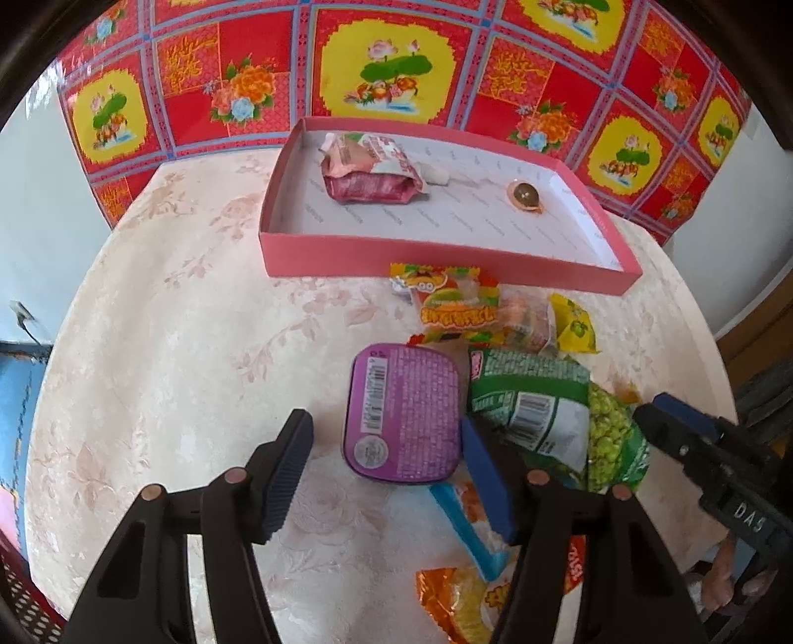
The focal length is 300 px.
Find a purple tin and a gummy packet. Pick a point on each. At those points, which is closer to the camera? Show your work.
Purple tin: at (403, 405), depth ≈ 11.1 cm
Gummy packet: at (452, 298), depth ≈ 13.9 cm
Comparison: 11.1 < 13.9
Answer: purple tin
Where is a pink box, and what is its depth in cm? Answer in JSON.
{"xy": [466, 224], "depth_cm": 20.6}
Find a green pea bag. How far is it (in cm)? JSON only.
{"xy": [618, 457], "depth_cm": 9.6}
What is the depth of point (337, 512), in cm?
10.6
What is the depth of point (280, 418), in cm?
12.3
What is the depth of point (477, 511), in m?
0.103
